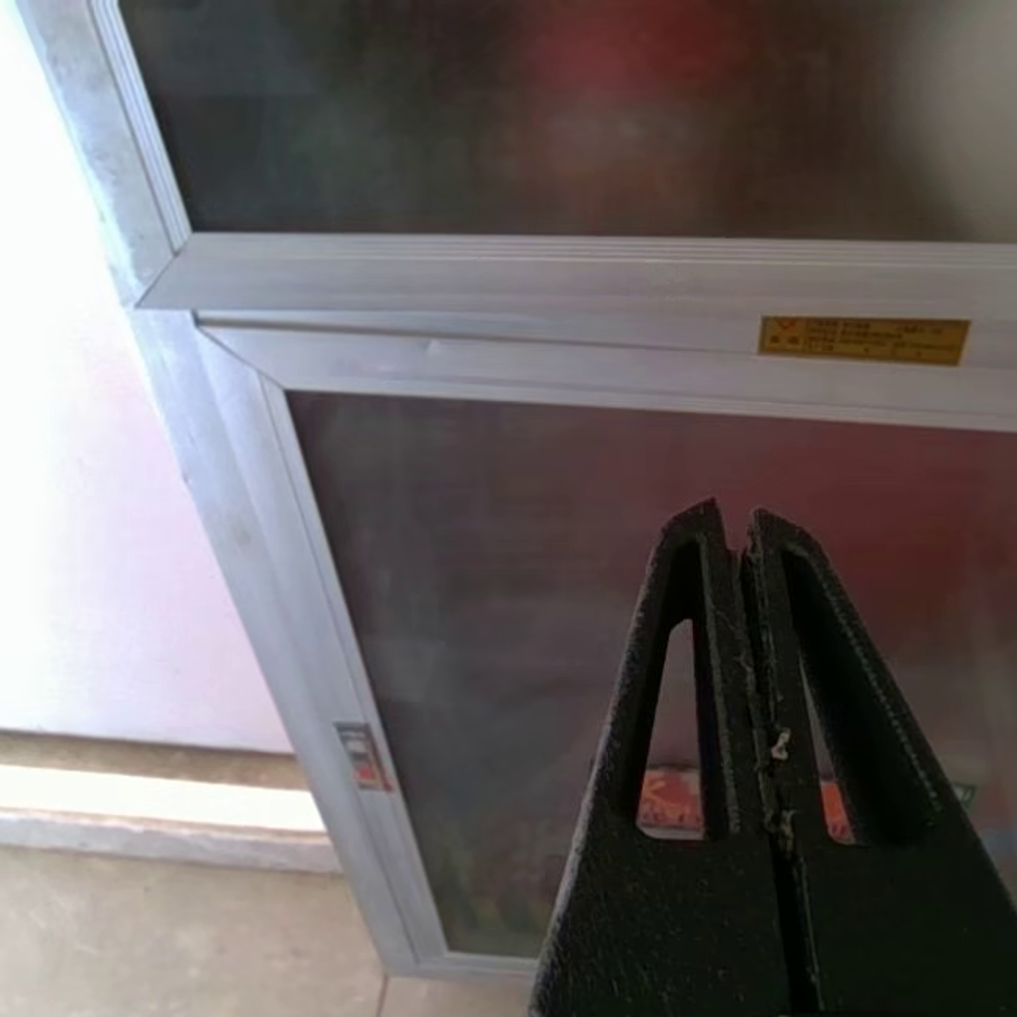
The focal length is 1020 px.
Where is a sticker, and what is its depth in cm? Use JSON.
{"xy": [857, 339], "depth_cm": 44.3}
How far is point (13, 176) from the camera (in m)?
0.677
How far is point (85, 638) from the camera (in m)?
1.034
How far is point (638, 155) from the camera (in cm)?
40.7
